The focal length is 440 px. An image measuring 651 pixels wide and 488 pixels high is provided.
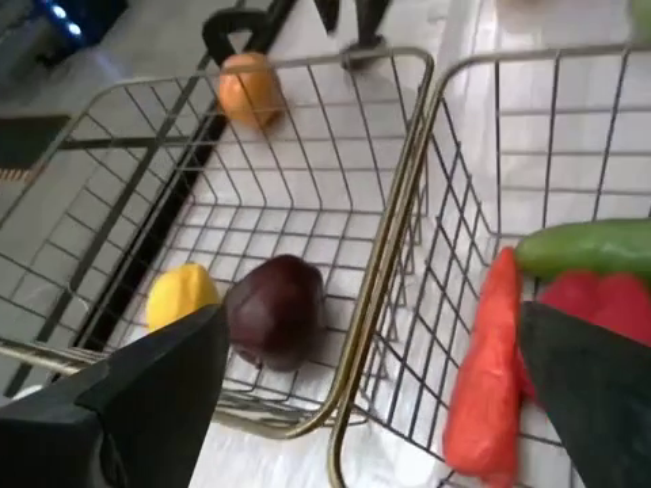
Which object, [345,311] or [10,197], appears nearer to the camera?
[345,311]

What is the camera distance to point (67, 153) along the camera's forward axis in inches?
95.64

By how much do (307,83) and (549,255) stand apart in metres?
0.335

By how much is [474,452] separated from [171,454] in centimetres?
17.9

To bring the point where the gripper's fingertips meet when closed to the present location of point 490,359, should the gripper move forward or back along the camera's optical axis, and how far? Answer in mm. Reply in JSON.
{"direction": "forward", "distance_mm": 124}

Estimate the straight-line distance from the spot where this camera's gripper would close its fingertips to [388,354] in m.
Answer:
0.197

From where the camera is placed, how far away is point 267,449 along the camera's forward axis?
0.293 m

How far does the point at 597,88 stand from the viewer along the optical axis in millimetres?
354

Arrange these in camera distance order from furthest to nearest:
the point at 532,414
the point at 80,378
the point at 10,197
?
the point at 10,197 → the point at 532,414 → the point at 80,378

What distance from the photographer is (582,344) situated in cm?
8.1

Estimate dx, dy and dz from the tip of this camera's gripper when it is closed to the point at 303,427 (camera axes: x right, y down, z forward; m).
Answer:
(-0.020, 0.046, 0.047)

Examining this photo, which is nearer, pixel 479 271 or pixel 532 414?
pixel 532 414

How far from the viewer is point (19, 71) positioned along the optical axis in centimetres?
317.6

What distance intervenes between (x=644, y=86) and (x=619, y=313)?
0.780 ft

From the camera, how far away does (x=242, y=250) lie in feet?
1.293

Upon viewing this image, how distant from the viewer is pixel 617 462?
7.3 cm

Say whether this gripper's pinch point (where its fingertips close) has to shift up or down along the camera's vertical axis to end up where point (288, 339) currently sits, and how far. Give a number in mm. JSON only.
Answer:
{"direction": "down", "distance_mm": 40}

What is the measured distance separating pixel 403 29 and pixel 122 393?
0.510 meters

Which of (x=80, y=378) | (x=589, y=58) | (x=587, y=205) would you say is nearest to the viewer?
(x=80, y=378)

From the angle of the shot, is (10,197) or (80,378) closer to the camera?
(80,378)

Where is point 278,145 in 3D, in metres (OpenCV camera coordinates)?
(-0.048, -0.101, 0.456)

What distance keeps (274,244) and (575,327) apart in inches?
12.28

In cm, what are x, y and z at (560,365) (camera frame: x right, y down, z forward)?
(4.8, 2.5, 8.7)

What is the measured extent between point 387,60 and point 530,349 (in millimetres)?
429

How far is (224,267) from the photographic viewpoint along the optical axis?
38.9cm

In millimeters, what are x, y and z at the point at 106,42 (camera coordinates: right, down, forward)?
(-1531, -1408, 3084)

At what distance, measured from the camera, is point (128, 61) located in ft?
9.188
